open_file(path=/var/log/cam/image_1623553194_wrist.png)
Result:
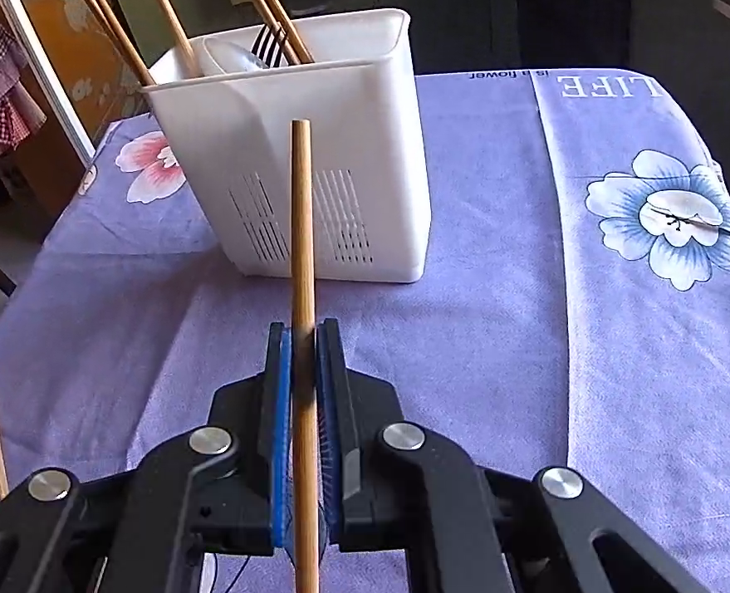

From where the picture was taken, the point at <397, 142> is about 23.9 cm away.
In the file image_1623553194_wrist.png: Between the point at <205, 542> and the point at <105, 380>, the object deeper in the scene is the point at <105, 380>.
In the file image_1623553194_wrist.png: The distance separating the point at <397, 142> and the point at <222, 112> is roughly 8.9 cm.
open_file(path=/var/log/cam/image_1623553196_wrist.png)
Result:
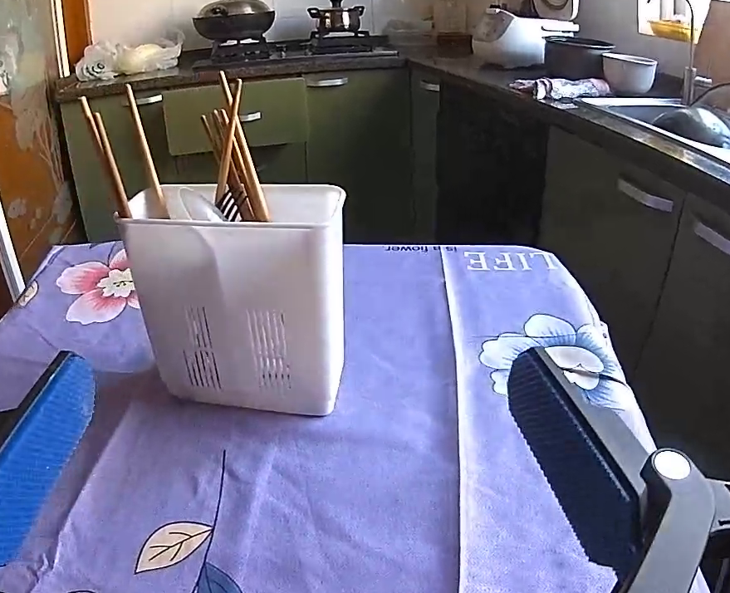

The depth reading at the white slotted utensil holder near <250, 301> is 31.3 cm.
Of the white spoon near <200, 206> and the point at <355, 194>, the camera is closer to the white spoon near <200, 206>.
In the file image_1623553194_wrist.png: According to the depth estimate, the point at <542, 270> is 31.4 cm from the camera.
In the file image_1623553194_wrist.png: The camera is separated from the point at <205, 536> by 6.9 cm.
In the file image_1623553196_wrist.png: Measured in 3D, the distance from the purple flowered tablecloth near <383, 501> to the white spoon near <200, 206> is 23.4 cm.
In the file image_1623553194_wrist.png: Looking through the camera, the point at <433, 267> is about 33.2 cm away.
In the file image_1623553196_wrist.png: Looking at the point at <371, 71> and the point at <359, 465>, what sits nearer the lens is the point at <359, 465>.
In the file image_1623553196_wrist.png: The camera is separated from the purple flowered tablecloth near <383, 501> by 30.7 cm.
